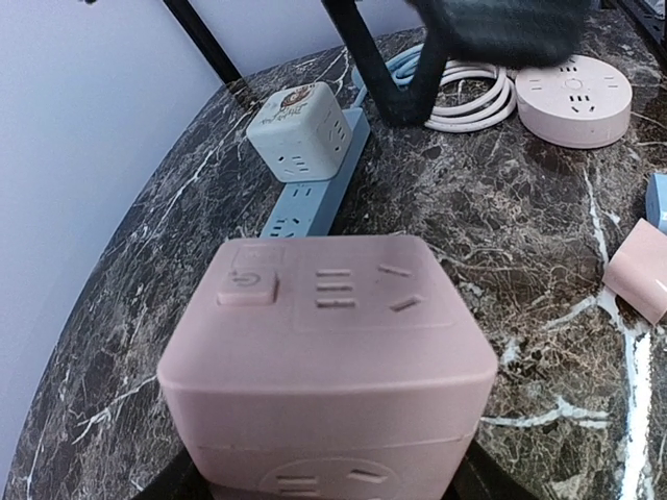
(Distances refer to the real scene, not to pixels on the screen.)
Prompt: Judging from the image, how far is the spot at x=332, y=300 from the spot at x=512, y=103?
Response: Just about 28.4cm.

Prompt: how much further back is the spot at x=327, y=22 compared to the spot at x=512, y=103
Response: I'd say 28.7cm.

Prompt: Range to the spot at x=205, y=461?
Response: 5.9cm, roughly.

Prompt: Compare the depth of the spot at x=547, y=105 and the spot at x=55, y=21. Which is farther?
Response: Probably the spot at x=55, y=21.

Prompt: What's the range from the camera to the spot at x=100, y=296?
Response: 40.2cm, roughly.

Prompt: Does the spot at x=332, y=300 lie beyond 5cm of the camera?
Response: yes

